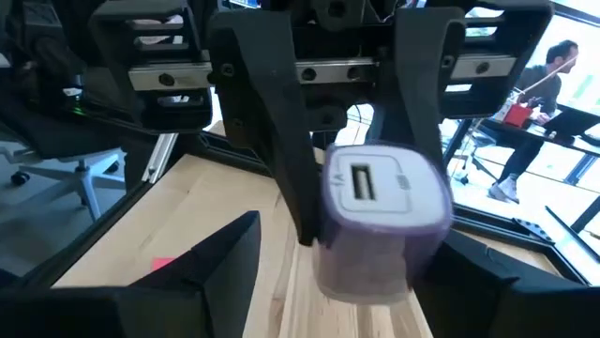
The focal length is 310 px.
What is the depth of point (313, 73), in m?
0.135
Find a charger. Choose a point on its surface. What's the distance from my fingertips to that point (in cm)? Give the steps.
Where the fingertips would meet: pixel (336, 220), depth ≈ 10.9 cm
Charger: pixel (386, 192), depth ≈ 6.8 cm
Ahead = object depth - fingertip depth = 6.8 - 10.9 = -4.1 cm
Right of the fingertips ≈ 0.7 cm
Down from the fingertips ≈ -1.3 cm
Total distance = √(ahead² + right² + down²) = √((-4.1)² + 0.7² + (-1.3)²) = 4.4 cm
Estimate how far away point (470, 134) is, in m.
2.564
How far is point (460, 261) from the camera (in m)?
0.070
